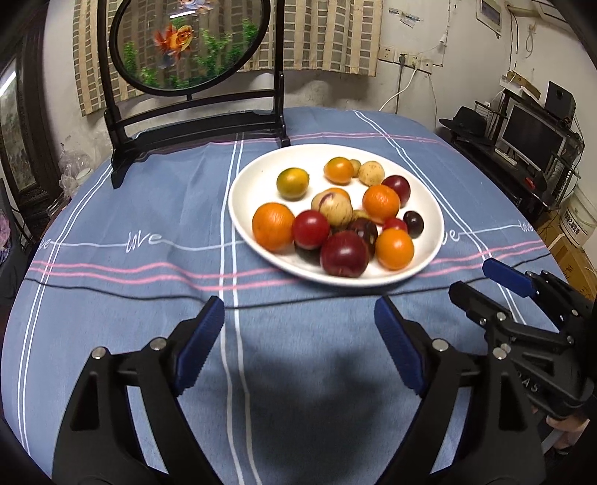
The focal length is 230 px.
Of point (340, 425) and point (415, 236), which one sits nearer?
point (340, 425)

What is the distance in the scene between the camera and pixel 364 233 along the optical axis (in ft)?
0.653

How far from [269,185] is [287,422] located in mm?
268

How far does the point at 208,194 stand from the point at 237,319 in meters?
0.184

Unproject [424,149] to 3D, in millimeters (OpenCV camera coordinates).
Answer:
(272, -186, 411)

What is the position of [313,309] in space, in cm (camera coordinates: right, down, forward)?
(1.4, 6.3, 19.1)

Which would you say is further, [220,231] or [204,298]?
[220,231]

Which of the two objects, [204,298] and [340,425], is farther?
[204,298]

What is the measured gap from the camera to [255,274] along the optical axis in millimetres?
211

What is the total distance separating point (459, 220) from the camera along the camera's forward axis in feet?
0.886

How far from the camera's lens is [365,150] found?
39.3cm

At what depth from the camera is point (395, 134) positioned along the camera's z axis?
449 millimetres

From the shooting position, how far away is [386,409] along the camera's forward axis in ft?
0.421

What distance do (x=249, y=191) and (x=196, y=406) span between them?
239mm

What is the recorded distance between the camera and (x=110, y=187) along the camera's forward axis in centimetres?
31.9

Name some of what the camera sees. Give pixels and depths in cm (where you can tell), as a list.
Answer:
- blue striped tablecloth [149,209]: 27.4 cm
- thin black cable [113,294]
- green-yellow citrus [293,183]: 26.4 cm
- white plate [246,179]: 28.0 cm
- dark red plum [344,254]: 16.9 cm
- pale striped fruit [332,207]: 19.7 cm

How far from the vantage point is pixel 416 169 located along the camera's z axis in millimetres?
355

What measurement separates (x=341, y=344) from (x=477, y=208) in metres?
0.313
